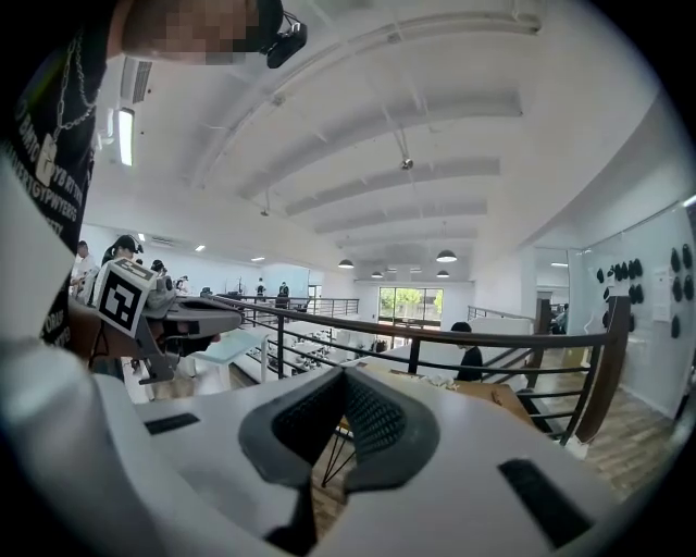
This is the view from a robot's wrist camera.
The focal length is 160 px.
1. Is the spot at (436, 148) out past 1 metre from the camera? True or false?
True
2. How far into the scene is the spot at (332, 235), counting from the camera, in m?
~6.026 metres
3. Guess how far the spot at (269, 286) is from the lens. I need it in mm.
~5732 millimetres
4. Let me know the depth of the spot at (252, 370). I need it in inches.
~74.8 inches
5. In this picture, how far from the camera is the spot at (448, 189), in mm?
~3129 millimetres
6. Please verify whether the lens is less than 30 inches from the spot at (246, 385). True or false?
False
